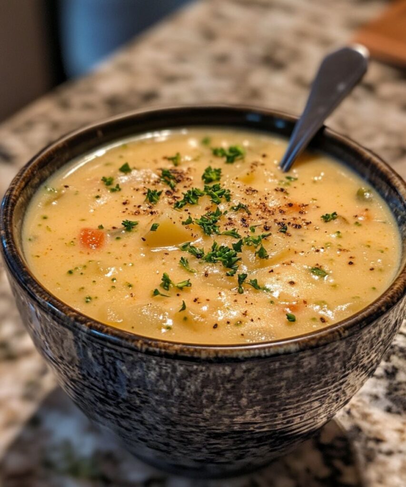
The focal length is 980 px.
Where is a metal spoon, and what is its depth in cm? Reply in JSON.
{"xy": [326, 96], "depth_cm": 42.8}
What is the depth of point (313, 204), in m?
0.386
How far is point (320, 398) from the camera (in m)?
0.309
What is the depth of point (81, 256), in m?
0.352
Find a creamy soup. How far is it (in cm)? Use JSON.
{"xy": [210, 239], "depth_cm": 36.0}
